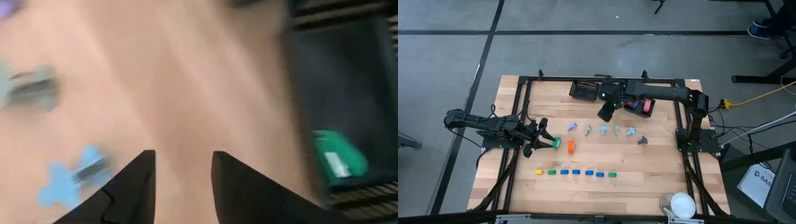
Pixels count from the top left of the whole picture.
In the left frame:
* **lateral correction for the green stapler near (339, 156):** Right.
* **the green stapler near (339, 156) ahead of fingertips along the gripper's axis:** 10.7 cm.
